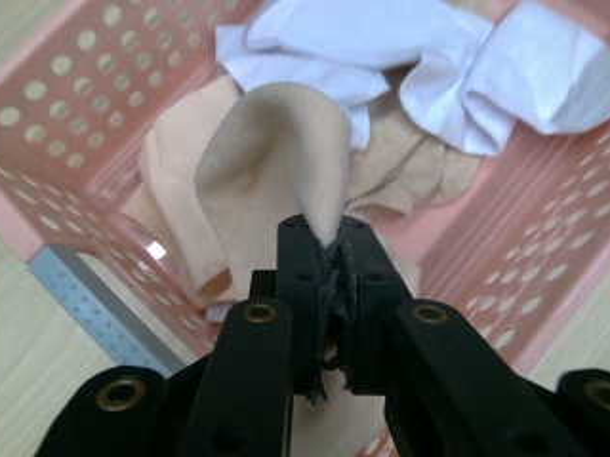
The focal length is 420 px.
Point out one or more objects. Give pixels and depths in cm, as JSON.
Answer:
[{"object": "beige sock", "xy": [283, 162], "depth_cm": 13.1}, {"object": "grey handle plate", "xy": [96, 309], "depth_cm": 13.4}, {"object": "pink plastic basket", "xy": [14, 179], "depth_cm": 16.2}]

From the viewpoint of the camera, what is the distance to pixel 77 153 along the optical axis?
0.21m

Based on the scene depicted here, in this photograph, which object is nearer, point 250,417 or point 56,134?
point 250,417

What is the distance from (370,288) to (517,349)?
0.261 ft

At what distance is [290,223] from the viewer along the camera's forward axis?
0.12m

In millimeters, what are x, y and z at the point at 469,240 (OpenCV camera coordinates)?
(85, 6, 218)

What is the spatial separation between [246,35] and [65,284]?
0.16 metres

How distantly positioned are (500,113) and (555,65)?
0.152 ft

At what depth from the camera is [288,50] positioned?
21.4 cm

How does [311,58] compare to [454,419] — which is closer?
[454,419]

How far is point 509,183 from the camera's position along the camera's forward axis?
0.22 m

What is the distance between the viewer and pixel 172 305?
0.18m

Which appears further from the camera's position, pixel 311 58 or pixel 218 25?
pixel 218 25

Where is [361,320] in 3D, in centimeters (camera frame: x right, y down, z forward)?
(1.1, 1.8, 8.2)

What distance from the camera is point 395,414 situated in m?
0.08

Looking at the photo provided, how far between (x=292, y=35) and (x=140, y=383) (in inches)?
7.84

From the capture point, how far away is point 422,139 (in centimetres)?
20.8

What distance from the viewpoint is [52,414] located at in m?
0.21
